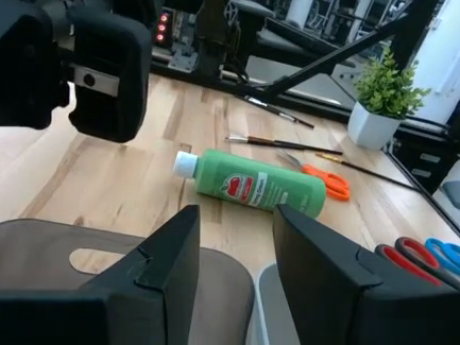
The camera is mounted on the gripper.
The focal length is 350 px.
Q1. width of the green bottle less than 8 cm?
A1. Yes.

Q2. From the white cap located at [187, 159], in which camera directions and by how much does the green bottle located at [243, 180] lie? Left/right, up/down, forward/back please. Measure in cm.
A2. Right 5.9 cm, down 2.2 cm and back 1.2 cm.

